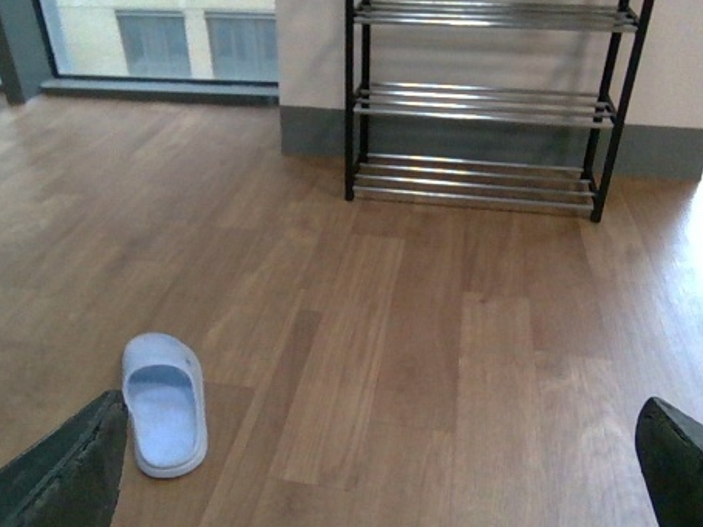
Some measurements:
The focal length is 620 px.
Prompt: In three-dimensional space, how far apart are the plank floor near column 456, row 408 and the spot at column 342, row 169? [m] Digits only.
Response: 0.77

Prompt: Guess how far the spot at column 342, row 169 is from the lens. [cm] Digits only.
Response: 142

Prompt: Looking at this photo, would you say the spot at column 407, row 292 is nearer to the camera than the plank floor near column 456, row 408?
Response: No

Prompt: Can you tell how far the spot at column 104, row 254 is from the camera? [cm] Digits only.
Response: 110

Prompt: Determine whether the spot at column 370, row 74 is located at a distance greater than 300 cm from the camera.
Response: No

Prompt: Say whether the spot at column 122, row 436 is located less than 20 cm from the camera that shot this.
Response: Yes

